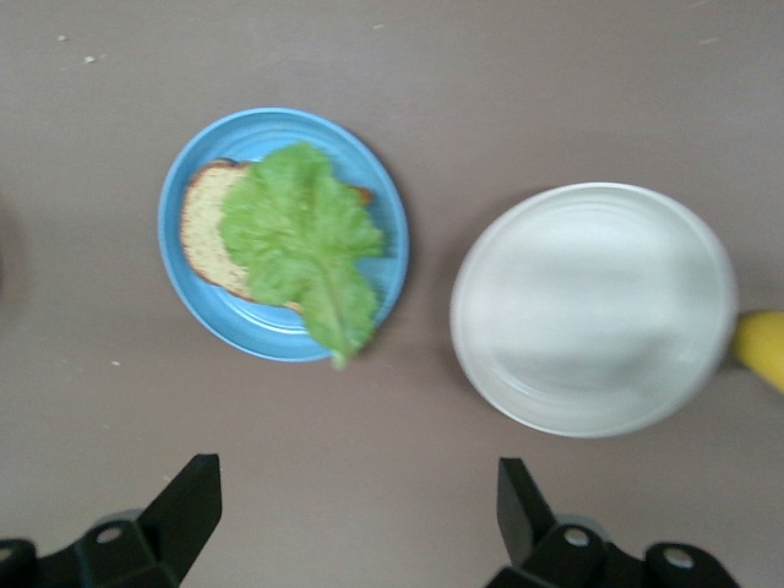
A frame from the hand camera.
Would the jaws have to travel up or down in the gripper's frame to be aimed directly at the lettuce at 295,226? The gripper should go up.
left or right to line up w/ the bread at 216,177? The bread at 216,177? left.
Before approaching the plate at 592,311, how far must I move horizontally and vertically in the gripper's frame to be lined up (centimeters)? Shift 16.7cm to the right and 2.3cm up.
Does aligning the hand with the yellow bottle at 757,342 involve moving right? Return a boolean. true
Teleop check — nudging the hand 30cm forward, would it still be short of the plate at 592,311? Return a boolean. false
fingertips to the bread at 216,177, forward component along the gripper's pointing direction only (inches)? It's 8.4in.
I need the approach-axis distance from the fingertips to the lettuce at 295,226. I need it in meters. 0.202m more.
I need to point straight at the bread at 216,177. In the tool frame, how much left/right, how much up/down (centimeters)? Move the gripper 12.3cm to the left and 12.7cm up.
